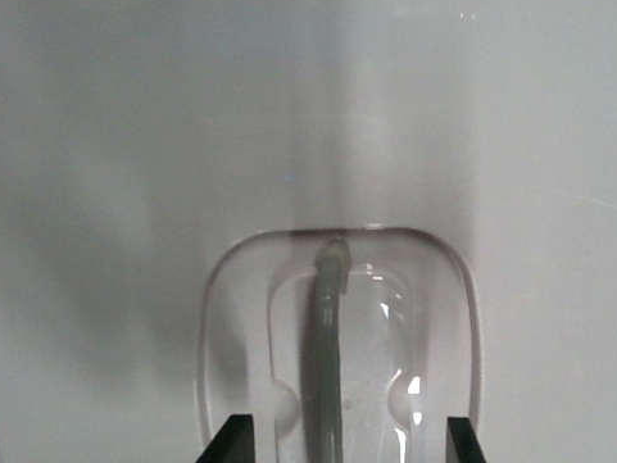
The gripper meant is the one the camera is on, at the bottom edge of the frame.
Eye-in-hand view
Aligning the claw with the grey recessed handle at (329, 395) in the gripper's own frame takes 10 millimetres to the left and 13 millimetres up.
